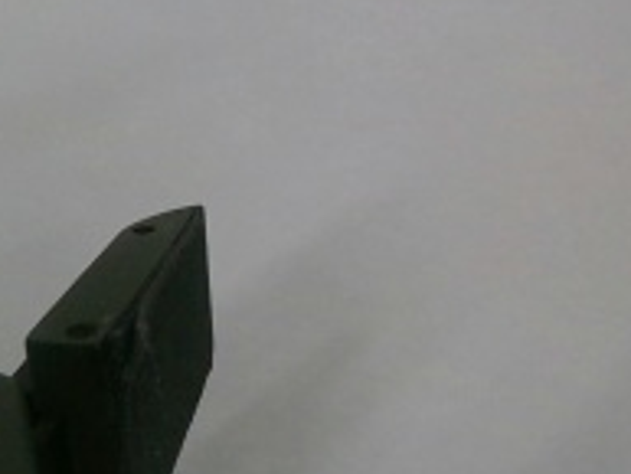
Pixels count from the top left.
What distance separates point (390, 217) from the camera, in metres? 0.19m, roughly.
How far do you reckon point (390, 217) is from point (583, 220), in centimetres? ~6cm
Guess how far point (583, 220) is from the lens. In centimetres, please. Roughly 20cm.
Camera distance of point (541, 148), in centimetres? Estimated at 21cm.
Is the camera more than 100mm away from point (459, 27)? Yep.
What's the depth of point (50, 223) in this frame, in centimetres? About 17cm from the camera.
